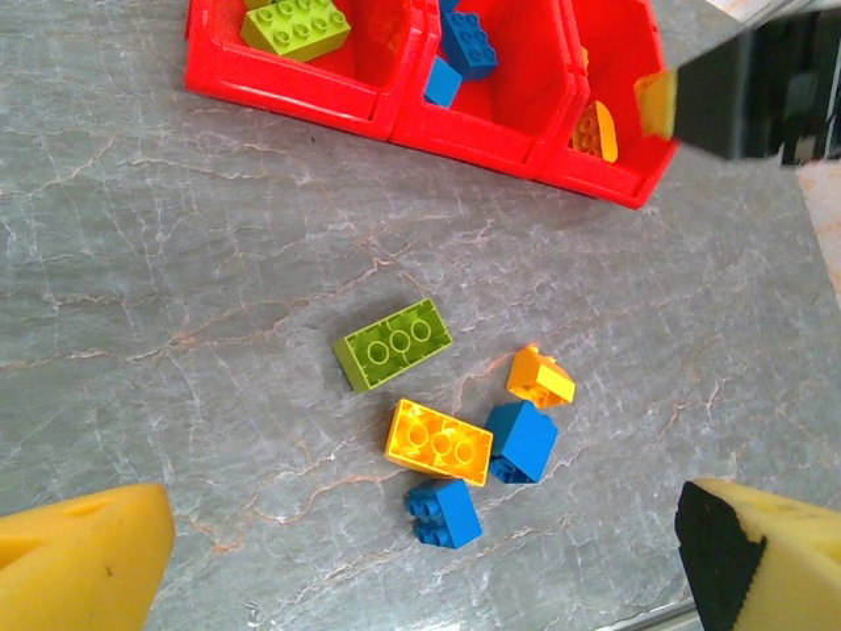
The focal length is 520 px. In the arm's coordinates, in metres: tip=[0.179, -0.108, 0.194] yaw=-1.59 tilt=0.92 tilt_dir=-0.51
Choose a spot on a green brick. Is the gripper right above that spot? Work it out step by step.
Green brick: at (392, 346)
Spot straight below the gripper: (221, 499)
Offset right in the picture ≈ 0.079 m
Offset up in the picture ≈ 0.081 m
Picture right, in the arm's axes = (cos(yaw), sin(yaw)) = (cos(-1.59), sin(-1.59)) = (-0.019, -1.000)
Picture up, in the arm's axes = (-sin(yaw), cos(yaw)) = (1.000, -0.019)
Move = offset right × picture right + offset up × picture up = 0.079 × (-0.019, -1.000) + 0.081 × (1.000, -0.019) = (0.079, -0.081) m
Goal = tip + move = (0.179, -0.108) + (0.079, -0.081) = (0.258, -0.189) m
Distance to move = √(0.079² + (-0.081)²) = 0.113 m
Lined up (within 0.02 m)? 0.113 ≥ 0.02, so no
